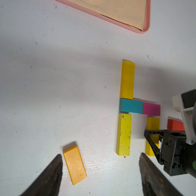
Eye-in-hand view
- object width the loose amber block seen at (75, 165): 2.8 cm
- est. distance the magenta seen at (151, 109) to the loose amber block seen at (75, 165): 21.8 cm
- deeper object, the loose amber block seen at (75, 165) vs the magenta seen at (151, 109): the magenta
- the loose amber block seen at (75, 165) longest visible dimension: 6.3 cm
